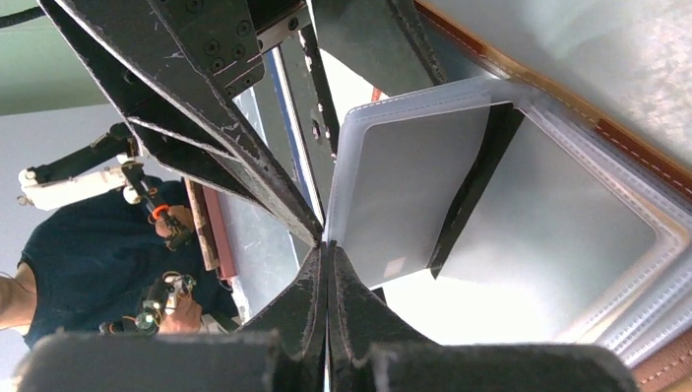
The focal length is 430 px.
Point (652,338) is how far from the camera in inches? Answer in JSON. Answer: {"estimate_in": 4.3}
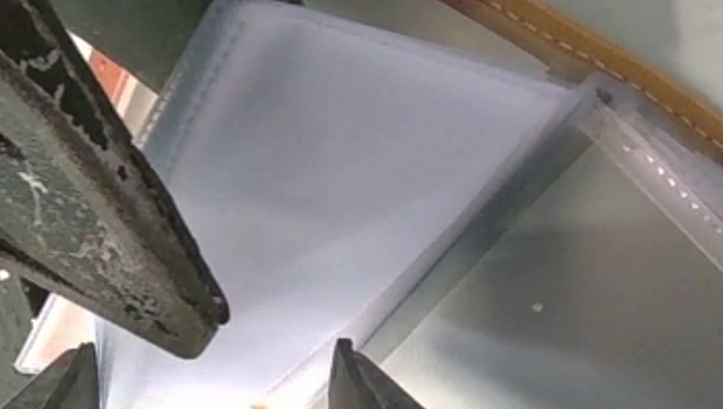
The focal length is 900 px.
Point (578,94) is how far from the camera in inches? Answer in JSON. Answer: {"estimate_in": 5.3}
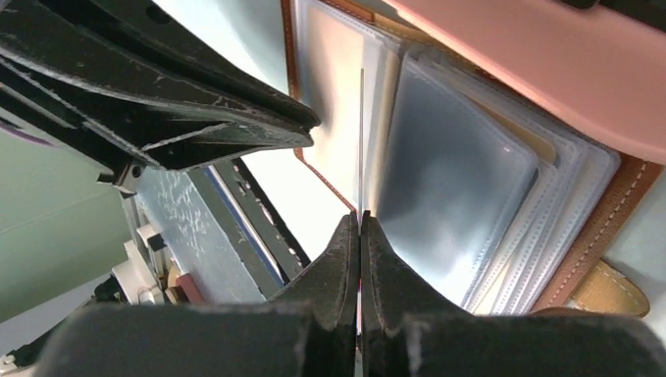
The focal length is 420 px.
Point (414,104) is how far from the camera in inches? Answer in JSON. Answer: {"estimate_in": 5.4}
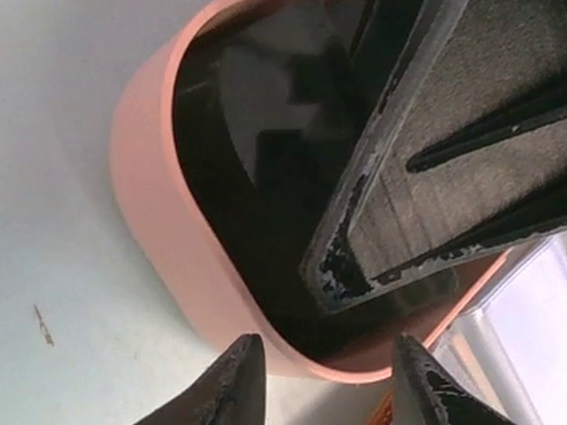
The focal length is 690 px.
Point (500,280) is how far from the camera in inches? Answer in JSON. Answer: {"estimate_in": 9.4}
